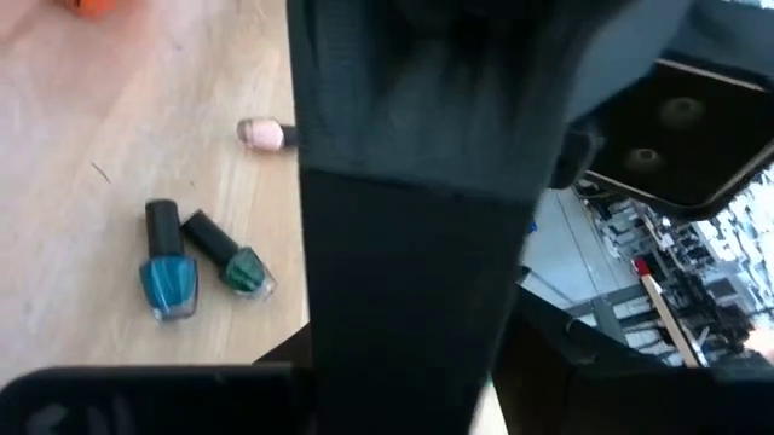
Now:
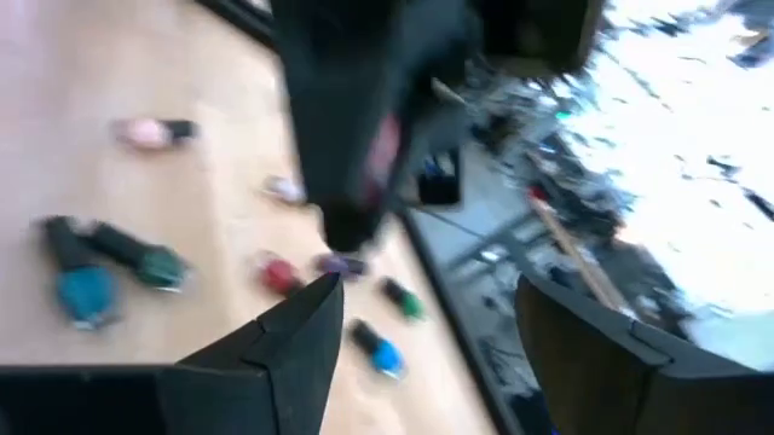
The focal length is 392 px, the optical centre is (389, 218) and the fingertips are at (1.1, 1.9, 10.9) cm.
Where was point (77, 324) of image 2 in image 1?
[155, 312]
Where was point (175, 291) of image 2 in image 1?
[249, 297]
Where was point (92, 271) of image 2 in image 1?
[179, 261]
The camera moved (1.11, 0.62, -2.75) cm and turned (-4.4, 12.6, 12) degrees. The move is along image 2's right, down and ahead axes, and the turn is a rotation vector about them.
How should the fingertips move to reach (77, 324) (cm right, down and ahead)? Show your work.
Same point in image 1: (155, 312)
Lens distortion: small
Corrected for the turn = (155, 312) rotated by (4.4, -12.6, -12) degrees = (54, 357)
Parallax in y = 357 − 324 = 33 px
Pixels from centre = 357 − 218 = 139 px
Depth = (focal length × move down − pixels from centre × move ahead) / parallax = (392 × 0.62 − 139 × (-2.75)) / 33 = (243.04 − (-382.25)) / 33 = 625.29 / 33 = 18.9 cm
Right of the camera ≈ -15.3 cm
Down from the camera ≈ 5.2 cm
From the fingertips = (right, down, depth) − fingertips = (-15.3, 5.2, 18.9) − (1.1, 1.9, 10.9) = (-16.4, 3.3, 8.0) cm
Is that point where the fingertips would close? no
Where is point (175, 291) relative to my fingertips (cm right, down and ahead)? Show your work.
Same point in image 1: (249, 297)
Lens distortion: small
Corrected for the turn = (249, 297) rotated by (4.4, -12.6, -12) degrees = (165, 312)
Parallax in y = 312 − 291 = 21 px
Pixels from centre = 312 − 218 = 94 px
Depth = (focal length × move down − pixels from centre × move ahead) / parallax = (392 × 0.62 − 94 × (-2.75)) / 21 = (243.04 − (-258.5)) / 21 = 501.54 / 21 = 23.9 cm
Right of the camera = (x − centre x) × depth / focal length = (175 − 389) × 23.9 / 392 = -13.0 cm
Down from the camera = (y − centre y) × depth / focal length = (291 − 218) × 23.9 / 392 = 4.5 cm
From the fingertips = (right, down, depth) − fingertips = (-13.0, 4.5, 23.9) − (1.1, 1.9, 10.9) = (-14.1, 2.6, 13.0) cm
Is that point where the fingertips would close? no
